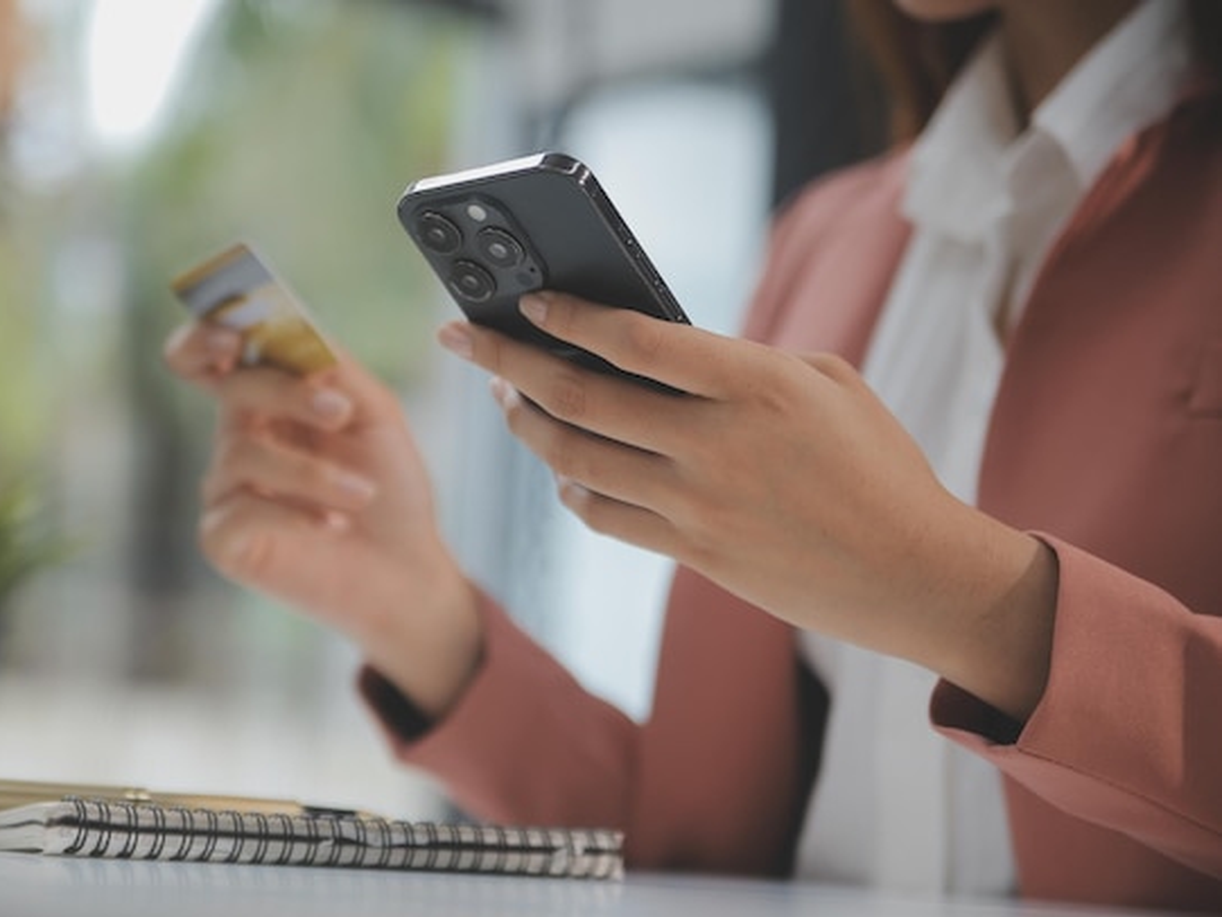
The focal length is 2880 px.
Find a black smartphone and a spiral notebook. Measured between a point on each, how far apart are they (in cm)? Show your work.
Black smartphone: at (531, 245), depth: about 87.7 cm
Spiral notebook: at (267, 839), depth: about 85.6 cm
Difference across the image: about 19.5 cm
Depth difference = 87.7 - 85.6 = 2.1 cm
Total distance = sqrt(difference across the image^2 + depth difference^2) = sqrt(19.5^2 + 2.1^2) = 19.6 cm
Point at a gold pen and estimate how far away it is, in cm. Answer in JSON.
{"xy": [32, 793], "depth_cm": 91.8}
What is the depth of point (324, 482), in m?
1.169
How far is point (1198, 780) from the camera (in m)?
0.913
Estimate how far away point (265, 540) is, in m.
1.194
